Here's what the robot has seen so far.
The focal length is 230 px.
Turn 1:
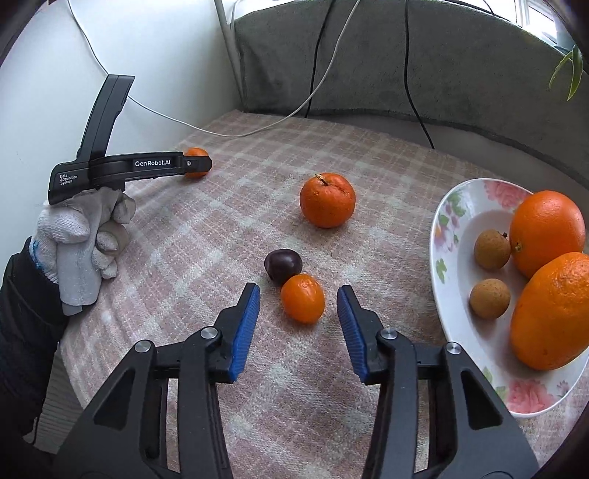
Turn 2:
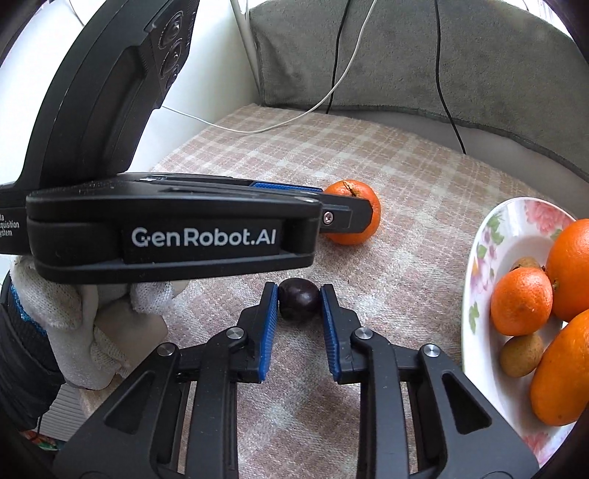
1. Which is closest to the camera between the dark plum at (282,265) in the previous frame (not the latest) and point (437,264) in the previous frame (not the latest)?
Point (437,264) in the previous frame (not the latest)
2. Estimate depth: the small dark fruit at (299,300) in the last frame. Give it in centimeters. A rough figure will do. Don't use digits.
Eleven centimetres
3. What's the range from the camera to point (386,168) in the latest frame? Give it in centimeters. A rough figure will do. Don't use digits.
Nineteen centimetres
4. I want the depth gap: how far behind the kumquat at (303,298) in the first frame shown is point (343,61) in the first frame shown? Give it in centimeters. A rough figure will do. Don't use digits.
Twelve centimetres
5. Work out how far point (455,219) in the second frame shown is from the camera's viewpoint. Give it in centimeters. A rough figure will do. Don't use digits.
Fourteen centimetres
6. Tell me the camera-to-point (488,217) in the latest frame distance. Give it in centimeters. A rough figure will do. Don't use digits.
Nine centimetres
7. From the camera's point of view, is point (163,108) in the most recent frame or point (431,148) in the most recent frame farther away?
Point (163,108) in the most recent frame
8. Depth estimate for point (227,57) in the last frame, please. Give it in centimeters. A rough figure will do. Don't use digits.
Thirty centimetres
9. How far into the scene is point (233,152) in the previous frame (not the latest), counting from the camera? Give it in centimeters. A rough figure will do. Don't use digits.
Twenty-eight centimetres
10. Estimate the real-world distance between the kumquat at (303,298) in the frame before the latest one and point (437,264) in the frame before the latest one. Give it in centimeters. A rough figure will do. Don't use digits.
Seven centimetres
